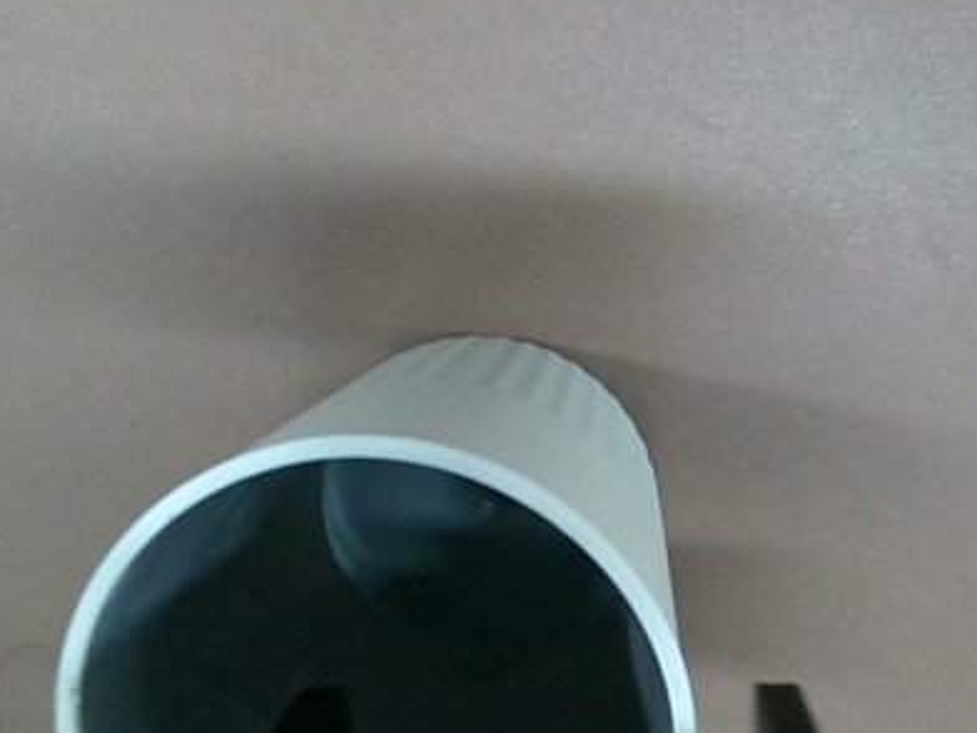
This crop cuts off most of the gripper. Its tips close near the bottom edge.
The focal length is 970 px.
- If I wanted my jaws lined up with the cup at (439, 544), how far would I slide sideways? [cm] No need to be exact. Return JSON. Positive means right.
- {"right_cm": -3}
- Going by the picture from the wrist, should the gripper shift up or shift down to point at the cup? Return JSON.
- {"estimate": "up"}
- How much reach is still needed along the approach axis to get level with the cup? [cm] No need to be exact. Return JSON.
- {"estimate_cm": 5}
